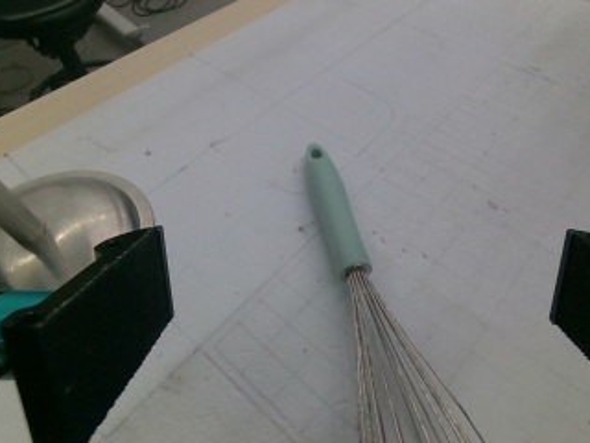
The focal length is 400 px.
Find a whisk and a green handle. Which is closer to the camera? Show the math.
Whisk: pixel (412, 410), depth ≈ 21.8 cm
Green handle: pixel (327, 192), depth ≈ 28.4 cm
Compare the depths: 21.8 < 28.4
Closer to the camera: whisk
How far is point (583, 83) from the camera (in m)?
0.395
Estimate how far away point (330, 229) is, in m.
0.266
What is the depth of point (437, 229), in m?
0.291
